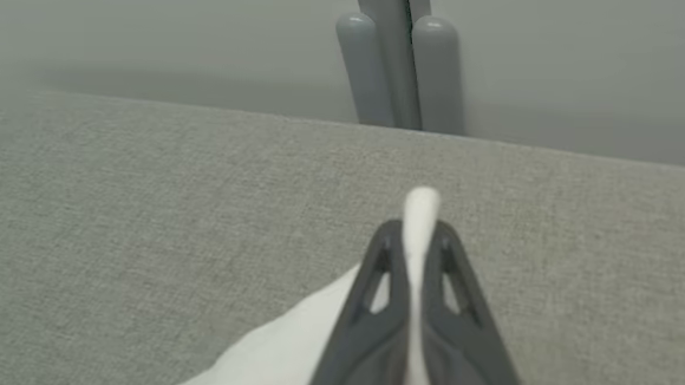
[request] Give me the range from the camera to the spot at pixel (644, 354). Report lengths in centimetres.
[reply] Its depth is about 16.0 centimetres.
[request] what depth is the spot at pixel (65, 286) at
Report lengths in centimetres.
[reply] That's 22.1 centimetres.
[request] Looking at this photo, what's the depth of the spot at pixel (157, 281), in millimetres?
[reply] Roughly 214 millimetres from the viewpoint.
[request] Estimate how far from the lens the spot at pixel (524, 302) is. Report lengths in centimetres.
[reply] It's about 18.0 centimetres away.
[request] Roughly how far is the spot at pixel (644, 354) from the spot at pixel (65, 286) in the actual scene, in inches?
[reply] Straight line: 7.7 inches.
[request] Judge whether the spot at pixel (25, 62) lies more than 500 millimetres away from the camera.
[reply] yes
